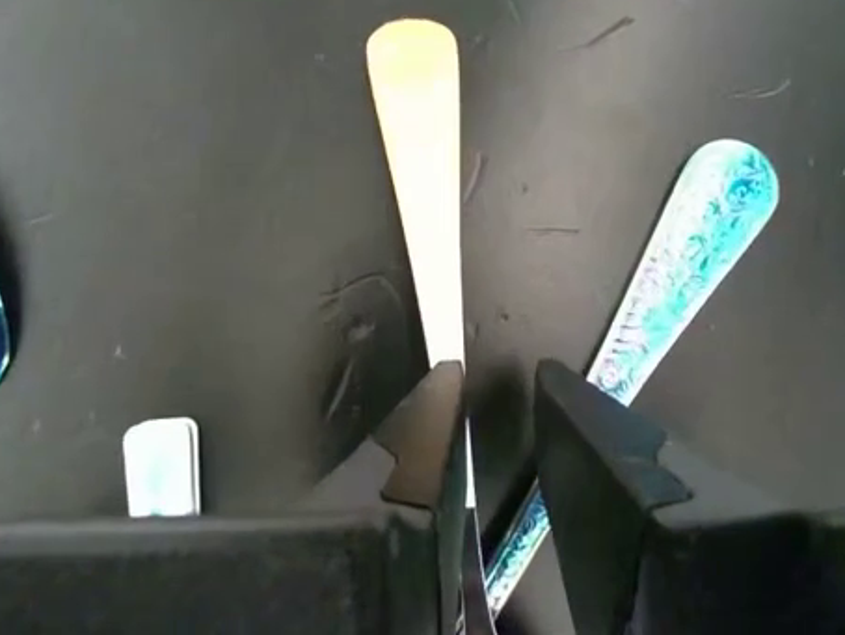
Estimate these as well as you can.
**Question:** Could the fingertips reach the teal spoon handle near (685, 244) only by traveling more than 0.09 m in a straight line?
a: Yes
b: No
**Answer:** b

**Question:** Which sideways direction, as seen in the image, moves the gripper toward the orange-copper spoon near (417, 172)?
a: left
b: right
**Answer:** a

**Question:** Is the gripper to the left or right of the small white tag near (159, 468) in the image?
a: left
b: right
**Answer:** b

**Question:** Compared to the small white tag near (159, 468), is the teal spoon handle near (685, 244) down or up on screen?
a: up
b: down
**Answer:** a

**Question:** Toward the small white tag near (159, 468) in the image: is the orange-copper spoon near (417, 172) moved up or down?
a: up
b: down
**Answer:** b

